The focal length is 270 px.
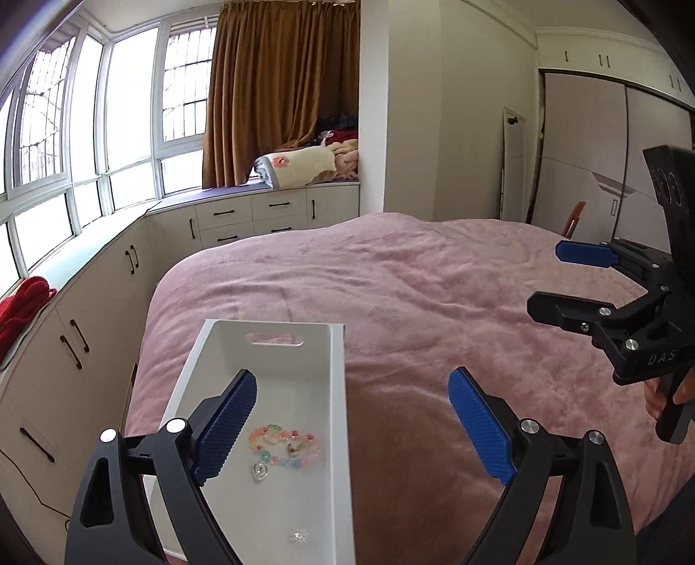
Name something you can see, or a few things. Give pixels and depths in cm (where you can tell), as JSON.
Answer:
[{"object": "wardrobe", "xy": [608, 151]}, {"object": "clear pendant", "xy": [260, 472]}, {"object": "white bin", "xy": [339, 391], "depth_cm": 25.2}, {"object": "colourful bead bracelet", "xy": [284, 442]}]

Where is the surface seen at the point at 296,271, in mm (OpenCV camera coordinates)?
(-127, -68, 620)

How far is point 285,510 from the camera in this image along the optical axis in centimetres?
21.8

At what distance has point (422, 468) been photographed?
26.5 cm

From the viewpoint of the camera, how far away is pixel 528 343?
41.7cm

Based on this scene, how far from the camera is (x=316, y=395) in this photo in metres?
0.356

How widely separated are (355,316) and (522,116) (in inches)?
99.71

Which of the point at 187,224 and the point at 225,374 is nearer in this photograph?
the point at 225,374

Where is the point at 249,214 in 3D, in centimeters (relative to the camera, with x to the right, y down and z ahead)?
(-62.4, -52.9, 152.1)

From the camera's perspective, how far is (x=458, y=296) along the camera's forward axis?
542 mm

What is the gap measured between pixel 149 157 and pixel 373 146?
5.807ft

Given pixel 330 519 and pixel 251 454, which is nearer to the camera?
pixel 330 519

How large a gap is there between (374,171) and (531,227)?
38.15 inches

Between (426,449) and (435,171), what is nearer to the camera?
(426,449)

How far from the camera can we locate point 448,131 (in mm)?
1464

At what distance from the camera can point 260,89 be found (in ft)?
4.796

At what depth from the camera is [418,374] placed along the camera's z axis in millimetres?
387

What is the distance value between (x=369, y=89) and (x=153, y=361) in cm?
173.1
